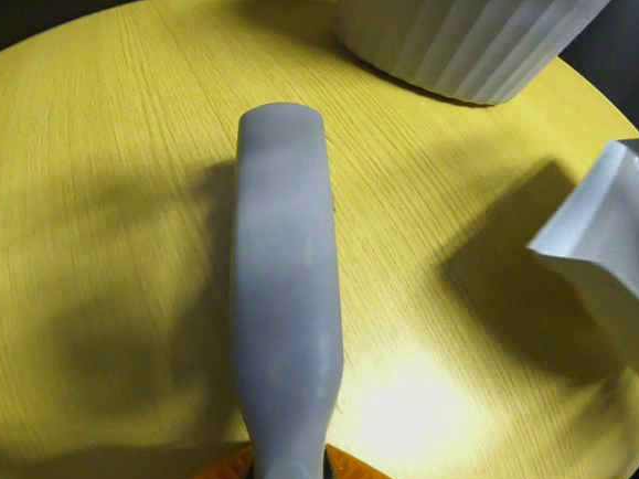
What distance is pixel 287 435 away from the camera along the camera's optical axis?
0.07 metres

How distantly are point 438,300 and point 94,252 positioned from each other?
0.17 meters

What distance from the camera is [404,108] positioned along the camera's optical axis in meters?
0.21

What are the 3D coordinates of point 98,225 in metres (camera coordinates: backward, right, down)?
(-0.151, -0.108, -0.012)

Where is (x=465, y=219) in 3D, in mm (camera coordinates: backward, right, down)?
(-185, 81, -15)

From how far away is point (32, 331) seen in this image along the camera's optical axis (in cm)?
12.6

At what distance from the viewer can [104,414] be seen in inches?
4.66

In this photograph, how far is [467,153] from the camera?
20.6 cm

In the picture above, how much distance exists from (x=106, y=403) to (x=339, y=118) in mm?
210

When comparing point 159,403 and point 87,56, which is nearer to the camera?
point 159,403

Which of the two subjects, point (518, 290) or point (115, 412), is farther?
point (518, 290)

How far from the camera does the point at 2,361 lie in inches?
4.57

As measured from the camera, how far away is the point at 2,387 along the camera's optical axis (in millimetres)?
110

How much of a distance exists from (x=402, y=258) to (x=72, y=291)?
0.531 feet

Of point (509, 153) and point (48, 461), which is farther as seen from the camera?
point (509, 153)

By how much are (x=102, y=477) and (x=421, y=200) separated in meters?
0.23

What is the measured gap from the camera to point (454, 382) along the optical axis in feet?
0.49
